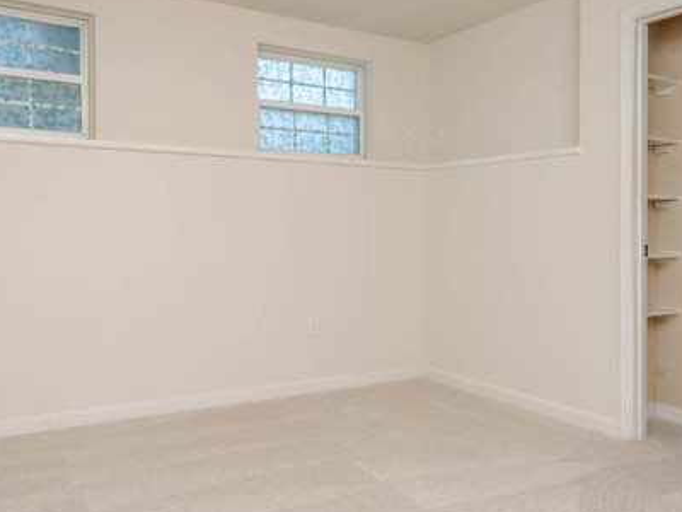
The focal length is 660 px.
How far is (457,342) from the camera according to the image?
4.59m

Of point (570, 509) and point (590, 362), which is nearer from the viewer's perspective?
point (570, 509)

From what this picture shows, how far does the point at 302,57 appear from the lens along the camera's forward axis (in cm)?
455

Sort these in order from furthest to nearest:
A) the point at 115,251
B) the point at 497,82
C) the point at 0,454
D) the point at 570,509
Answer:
the point at 497,82
the point at 115,251
the point at 0,454
the point at 570,509

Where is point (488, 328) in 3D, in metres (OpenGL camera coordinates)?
(0.97, -0.47, -4.34)

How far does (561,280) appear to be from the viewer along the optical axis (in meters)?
3.83

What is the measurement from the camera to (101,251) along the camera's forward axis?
3.62 m

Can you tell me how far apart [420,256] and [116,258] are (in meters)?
2.22

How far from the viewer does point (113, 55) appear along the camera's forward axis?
375 cm

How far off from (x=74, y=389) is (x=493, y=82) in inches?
130

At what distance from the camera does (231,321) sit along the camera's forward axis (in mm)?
4070

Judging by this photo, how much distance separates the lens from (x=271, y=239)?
4.21 m

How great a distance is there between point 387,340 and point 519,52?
7.07 ft

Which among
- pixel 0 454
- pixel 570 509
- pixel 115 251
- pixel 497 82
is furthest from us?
pixel 497 82

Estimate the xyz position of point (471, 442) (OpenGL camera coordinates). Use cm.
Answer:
(66, -94, -336)

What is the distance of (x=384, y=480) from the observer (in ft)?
9.22

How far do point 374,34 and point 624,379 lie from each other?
2.88m

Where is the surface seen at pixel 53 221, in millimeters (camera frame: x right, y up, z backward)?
(-1552, 189, -3489)

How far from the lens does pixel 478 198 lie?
14.4ft

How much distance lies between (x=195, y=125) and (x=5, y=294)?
1.47 m

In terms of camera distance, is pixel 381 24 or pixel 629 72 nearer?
pixel 629 72

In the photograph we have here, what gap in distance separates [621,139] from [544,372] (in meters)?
1.42

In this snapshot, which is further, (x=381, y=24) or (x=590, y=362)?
(x=381, y=24)
